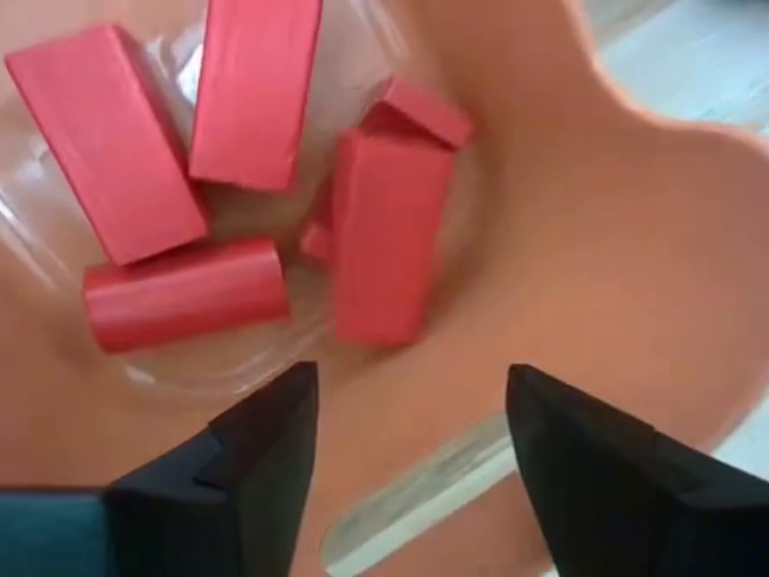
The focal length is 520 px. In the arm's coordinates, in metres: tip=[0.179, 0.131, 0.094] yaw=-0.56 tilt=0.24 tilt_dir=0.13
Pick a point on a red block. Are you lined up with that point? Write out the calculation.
Red block: at (82, 79)
Going straight down, the gripper lands at: (371, 325)
Offset right in the picture ~ -0.074 m
Offset up in the picture ~ 0.068 m
Picture right, in the arm's axes = (cos(yaw), sin(yaw)) = (cos(-0.56), sin(-0.56)) = (0.847, -0.531)
Picture up, in the arm's axes = (-sin(yaw), cos(yaw)) = (0.531, 0.847)
Move = offset right * picture right + offset up * picture up = -0.074 * (0.847, -0.531) + 0.068 * (0.531, 0.847) = (-0.027, 0.097) m
New position = tip + move = (0.179, 0.131) + (-0.027, 0.097) = (0.152, 0.228) m
Length of the move = sqrt((-0.027)**2 + 0.097**2) = 0.101 m
Lined up (within 0.02 m)? 0.101 >= 0.02, so no
